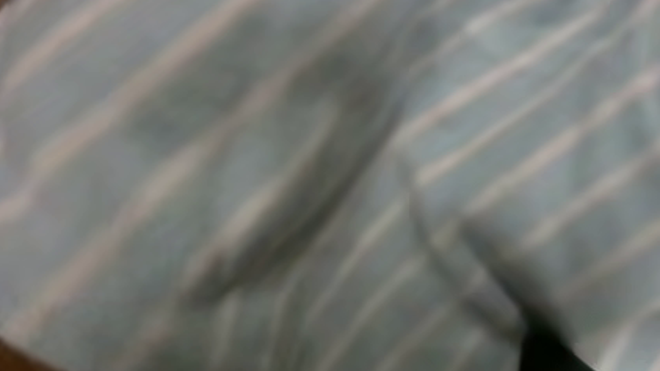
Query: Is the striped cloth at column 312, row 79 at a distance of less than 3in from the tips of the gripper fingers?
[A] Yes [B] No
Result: [A] Yes
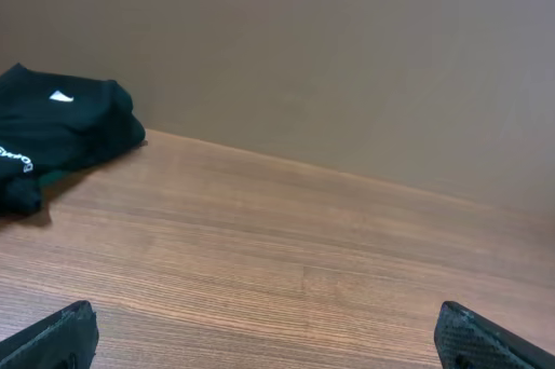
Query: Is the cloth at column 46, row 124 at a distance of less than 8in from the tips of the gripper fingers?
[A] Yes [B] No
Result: [B] No
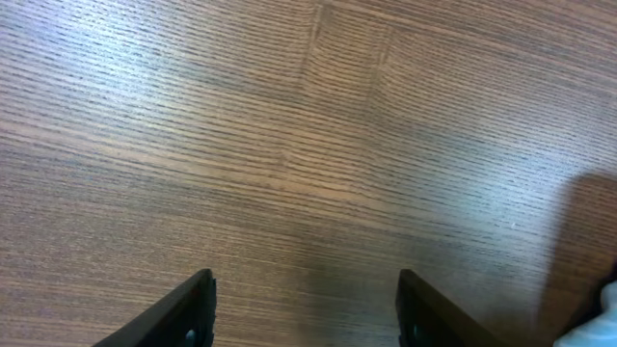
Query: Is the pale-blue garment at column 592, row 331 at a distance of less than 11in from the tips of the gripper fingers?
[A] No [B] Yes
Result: [B] Yes
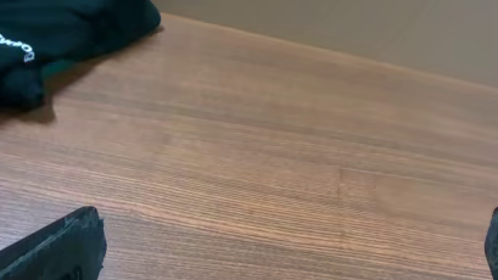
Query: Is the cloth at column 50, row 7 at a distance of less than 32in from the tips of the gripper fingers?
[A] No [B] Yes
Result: [B] Yes
